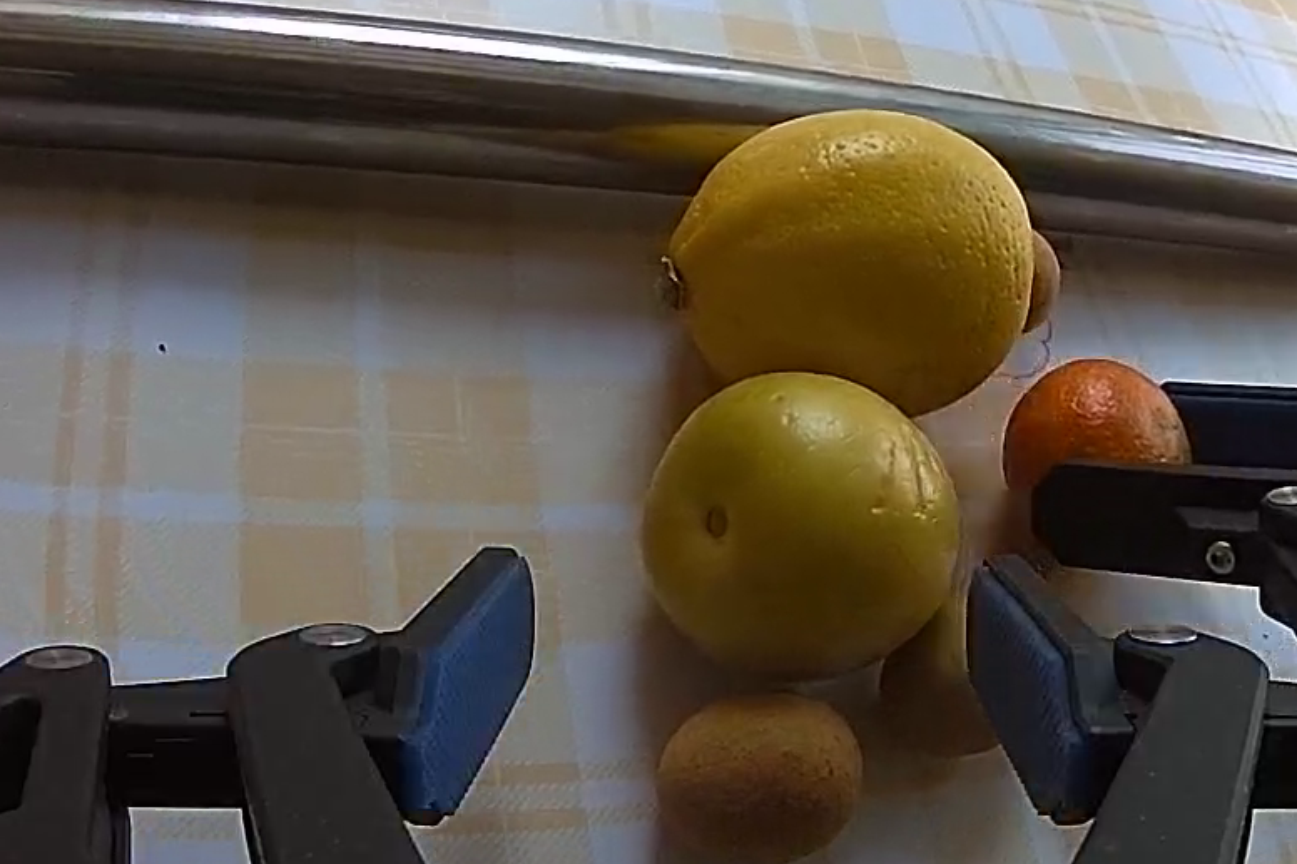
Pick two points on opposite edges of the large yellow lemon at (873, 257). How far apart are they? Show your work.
Physical size ≈ 6.0 cm
Edges: (680, 221), (1030, 287)
Apparent size = √((1030 - 680)² + (287 - 221)²) = 356 px
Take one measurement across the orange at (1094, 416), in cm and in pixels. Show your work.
Physical size ≈ 3.1 cm
Edges: (1005, 432), (1172, 404)
Apparent size = √((1172 - 1005)² + (432 - 404)²) = 169 px
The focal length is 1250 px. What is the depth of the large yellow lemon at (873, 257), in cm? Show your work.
Depth = focal length × physical size / apparent size = 1250 × 6.0 / 356 = 21.1 cm
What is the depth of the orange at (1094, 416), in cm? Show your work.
Depth = focal length × physical size / apparent size = 1250 × 3.1 / 169 = 22.9 cm
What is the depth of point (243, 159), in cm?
20.5
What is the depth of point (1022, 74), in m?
0.325
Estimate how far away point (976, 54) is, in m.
0.322
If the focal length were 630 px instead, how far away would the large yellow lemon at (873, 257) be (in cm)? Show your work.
Depth = focal length × physical size / apparent size = 630 × 6.0 / 356 = 10.6 cm
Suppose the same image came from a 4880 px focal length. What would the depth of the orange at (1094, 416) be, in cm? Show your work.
Depth = focal length × physical size / apparent size = 4880 × 3.1 / 169 = 89.5 cm
